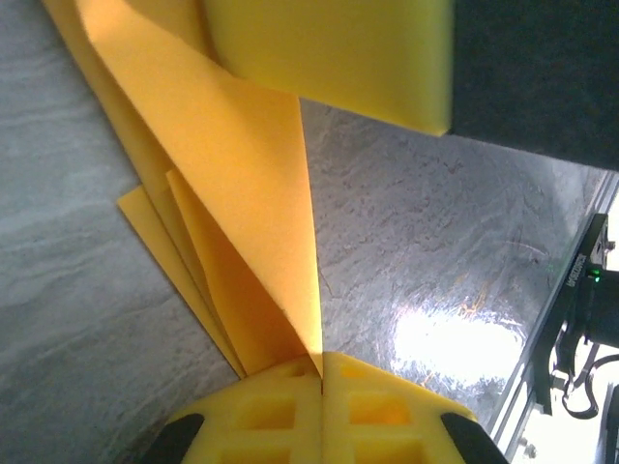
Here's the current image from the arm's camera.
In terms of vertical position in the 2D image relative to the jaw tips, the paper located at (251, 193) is further up.
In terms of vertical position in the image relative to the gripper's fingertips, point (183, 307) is further up.
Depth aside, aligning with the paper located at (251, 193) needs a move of 1.4 centimeters to the left and 4.6 centimeters up.
